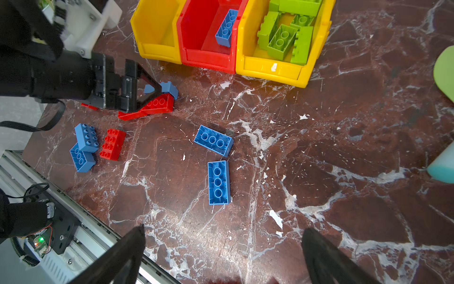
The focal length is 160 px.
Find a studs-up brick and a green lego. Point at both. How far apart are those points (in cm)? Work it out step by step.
Studs-up brick: pixel (85, 133), depth ≈ 37.7 cm
Green lego: pixel (300, 53), depth ≈ 25.6 cm
Gap in the image plane ≈ 45.9 cm
Depth gap = 37.7 - 25.6 = 12.1 cm
Straight-line distance = √(gap in the image plane² + depth gap²) = √(45.9² + 12.1²) = 47.5 cm
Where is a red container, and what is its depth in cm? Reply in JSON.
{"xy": [202, 16], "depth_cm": 33.3}
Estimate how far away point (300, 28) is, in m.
0.266
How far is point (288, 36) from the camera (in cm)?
28.0
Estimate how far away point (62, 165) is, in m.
0.414
